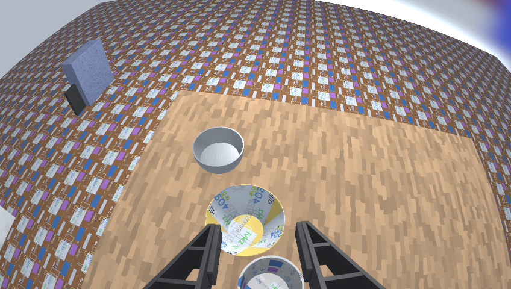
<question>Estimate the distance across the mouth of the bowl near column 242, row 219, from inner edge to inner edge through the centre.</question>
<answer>13 centimeters</answer>
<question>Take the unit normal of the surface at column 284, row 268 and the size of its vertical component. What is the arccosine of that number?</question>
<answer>88°</answer>
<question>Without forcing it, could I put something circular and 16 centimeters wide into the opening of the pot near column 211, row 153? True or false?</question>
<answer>false</answer>
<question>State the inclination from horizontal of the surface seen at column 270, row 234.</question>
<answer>60°</answer>
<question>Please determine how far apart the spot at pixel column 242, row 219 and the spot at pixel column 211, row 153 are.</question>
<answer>17 centimeters</answer>
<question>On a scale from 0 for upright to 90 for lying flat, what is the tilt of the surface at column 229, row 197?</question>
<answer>29°</answer>
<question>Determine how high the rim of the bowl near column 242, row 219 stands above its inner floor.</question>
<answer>6 centimeters</answer>
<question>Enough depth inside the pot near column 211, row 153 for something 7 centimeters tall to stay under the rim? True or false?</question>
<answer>false</answer>
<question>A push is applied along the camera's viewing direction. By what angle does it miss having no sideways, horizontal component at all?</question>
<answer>41°</answer>
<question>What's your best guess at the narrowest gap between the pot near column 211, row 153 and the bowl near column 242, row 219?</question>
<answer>6 centimeters</answer>
